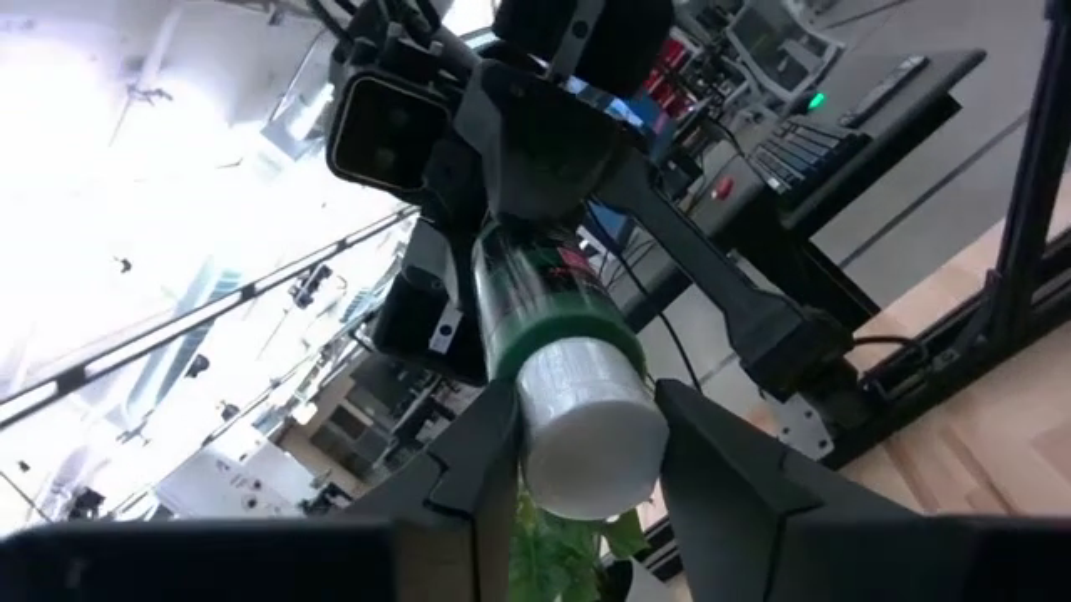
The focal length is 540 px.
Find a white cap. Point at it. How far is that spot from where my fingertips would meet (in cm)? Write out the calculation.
Where the fingertips would meet: pixel (590, 401), depth ≈ 11.0 cm
White cap: pixel (596, 428), depth ≈ 8.9 cm
Ahead = object depth − fingertip depth = 8.9 − 11.0 = -2.1 cm
Right of the fingertips ≈ -0.1 cm
Down from the fingertips ≈ 0.1 cm
Total distance = √(ahead² + right² + down²) = √((-2.1)² + (-0.1)² + 0.1²) = 2.1 cm
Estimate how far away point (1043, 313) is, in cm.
43.8
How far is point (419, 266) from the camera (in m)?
0.224
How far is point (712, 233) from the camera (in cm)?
94.1
